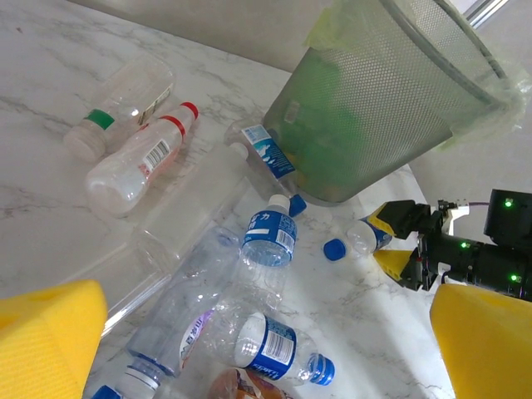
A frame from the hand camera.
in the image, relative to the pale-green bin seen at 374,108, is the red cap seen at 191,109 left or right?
left
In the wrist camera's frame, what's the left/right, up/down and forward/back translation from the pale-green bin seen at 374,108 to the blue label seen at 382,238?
right: 56 mm, down: 168 mm, forward: 128 mm
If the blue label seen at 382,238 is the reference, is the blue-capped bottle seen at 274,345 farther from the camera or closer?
closer
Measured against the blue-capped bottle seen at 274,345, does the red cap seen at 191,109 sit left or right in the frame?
left
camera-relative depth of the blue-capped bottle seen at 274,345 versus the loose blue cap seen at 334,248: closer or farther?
closer
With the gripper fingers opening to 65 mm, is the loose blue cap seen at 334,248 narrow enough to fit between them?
yes
